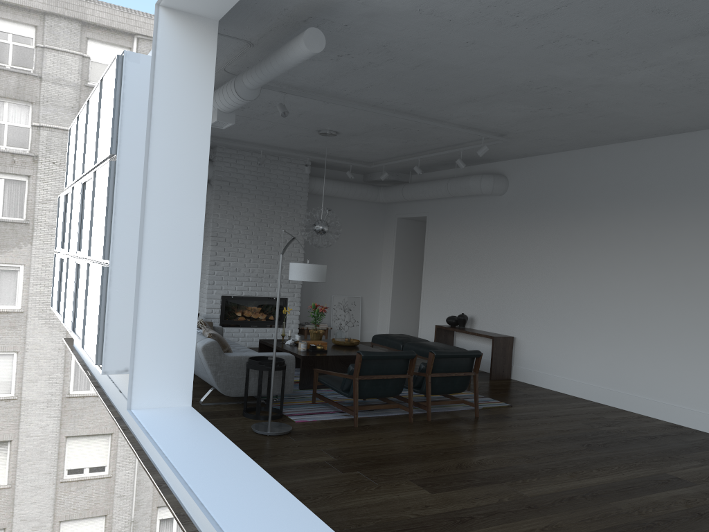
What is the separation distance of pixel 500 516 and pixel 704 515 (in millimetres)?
1447

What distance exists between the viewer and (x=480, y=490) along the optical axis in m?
4.24

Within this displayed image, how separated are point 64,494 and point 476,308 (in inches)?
444

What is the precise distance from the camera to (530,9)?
3.98 metres

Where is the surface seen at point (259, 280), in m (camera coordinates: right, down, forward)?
(-1.58, 0.25, 10.20)

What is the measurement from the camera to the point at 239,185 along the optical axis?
9.96 metres

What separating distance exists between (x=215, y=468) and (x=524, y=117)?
536 cm

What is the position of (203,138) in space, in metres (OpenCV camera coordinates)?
(-0.88, -0.75, 3.60)

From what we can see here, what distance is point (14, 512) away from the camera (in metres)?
14.2

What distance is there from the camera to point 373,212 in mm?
11957

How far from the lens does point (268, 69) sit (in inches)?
171

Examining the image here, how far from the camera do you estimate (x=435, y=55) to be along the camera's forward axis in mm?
4946

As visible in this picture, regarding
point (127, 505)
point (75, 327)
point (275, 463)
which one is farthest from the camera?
point (127, 505)

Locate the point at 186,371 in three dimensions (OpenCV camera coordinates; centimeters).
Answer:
(-99, 62, 361)

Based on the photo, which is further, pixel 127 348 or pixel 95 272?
pixel 95 272

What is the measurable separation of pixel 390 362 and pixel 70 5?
13.0 metres

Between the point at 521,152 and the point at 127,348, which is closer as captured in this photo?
the point at 127,348

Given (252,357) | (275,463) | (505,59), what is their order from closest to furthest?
(275,463) → (505,59) → (252,357)

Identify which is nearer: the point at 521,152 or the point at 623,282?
the point at 623,282

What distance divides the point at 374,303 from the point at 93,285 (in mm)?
6225

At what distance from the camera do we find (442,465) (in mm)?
4719

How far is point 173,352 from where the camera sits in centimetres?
356

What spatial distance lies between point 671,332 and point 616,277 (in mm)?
949
